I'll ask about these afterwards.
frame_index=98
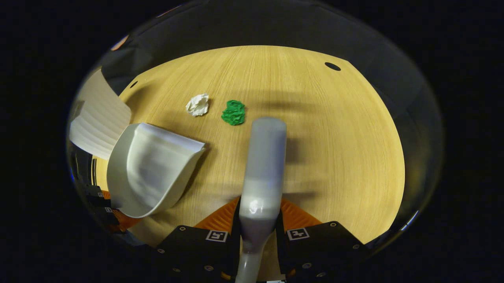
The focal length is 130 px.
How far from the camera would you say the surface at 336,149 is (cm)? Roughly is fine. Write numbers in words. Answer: Sixteen centimetres.
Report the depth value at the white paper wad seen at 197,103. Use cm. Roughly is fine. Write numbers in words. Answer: Nineteen centimetres.
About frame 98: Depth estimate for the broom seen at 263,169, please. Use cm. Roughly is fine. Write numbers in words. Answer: Eleven centimetres.
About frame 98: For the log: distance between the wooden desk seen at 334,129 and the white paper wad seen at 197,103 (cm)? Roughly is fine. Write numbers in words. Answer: Twenty-three centimetres.
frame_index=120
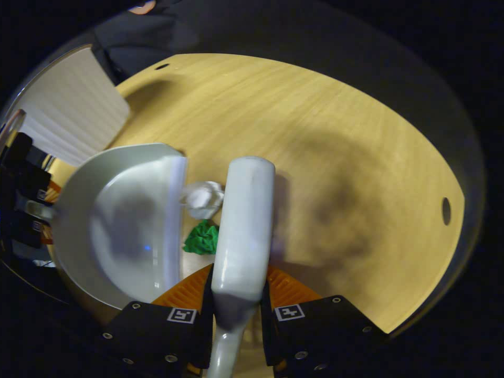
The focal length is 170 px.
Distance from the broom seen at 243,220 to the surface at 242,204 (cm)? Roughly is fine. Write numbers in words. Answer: One centimetre.
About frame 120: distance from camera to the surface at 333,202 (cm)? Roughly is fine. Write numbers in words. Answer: Sixteen centimetres.
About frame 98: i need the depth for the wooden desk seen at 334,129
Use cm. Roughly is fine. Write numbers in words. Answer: Seventeen centimetres.
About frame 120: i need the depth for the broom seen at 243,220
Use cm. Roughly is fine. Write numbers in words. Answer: Eleven centimetres.
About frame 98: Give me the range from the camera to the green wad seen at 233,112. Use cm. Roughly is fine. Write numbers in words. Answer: Eighteen centimetres.
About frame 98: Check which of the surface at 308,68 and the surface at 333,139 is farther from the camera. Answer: The surface at 308,68.
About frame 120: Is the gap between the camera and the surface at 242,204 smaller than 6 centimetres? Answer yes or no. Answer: No.
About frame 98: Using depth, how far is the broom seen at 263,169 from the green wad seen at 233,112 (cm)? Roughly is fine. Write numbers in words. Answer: Eleven centimetres.
